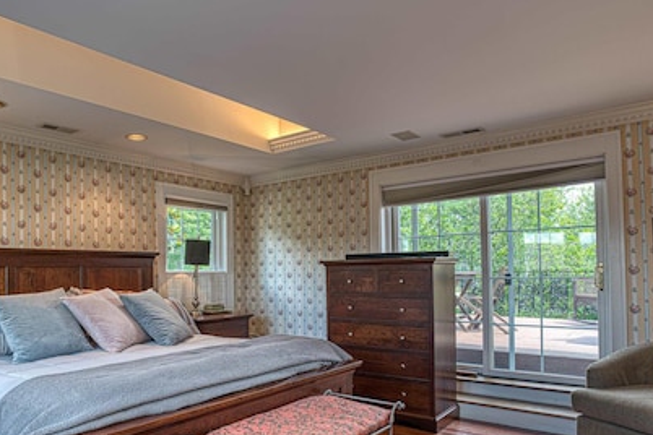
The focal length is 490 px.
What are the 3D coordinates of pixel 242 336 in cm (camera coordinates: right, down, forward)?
(-87, 124, 488)

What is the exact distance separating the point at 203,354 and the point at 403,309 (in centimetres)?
185

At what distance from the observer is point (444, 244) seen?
472cm

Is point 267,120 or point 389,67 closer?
point 389,67

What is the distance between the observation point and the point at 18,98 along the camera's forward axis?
289 centimetres

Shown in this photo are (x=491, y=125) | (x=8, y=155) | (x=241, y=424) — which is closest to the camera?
(x=241, y=424)

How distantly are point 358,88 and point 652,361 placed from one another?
2.55m

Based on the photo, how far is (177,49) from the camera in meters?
2.51

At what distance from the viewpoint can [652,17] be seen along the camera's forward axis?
2557mm

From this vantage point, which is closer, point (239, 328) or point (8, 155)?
point (8, 155)

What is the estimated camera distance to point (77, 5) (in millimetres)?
2029

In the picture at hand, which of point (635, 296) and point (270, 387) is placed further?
point (635, 296)

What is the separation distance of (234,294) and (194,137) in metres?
2.14

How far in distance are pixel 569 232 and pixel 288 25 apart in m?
2.96

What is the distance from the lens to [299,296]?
5.17 m

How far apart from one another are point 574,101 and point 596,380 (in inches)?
72.7

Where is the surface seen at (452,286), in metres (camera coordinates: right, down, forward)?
(1.03, 0.60, 4.29)

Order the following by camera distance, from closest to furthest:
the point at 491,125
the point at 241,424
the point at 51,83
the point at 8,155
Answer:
the point at 241,424 < the point at 51,83 < the point at 8,155 < the point at 491,125

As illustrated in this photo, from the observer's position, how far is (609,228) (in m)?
3.94

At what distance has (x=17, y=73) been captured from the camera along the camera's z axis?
265cm

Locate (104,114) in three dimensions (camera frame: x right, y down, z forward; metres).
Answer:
(-1.55, -0.72, 3.30)

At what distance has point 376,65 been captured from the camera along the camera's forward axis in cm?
287

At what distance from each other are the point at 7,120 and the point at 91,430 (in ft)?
8.71
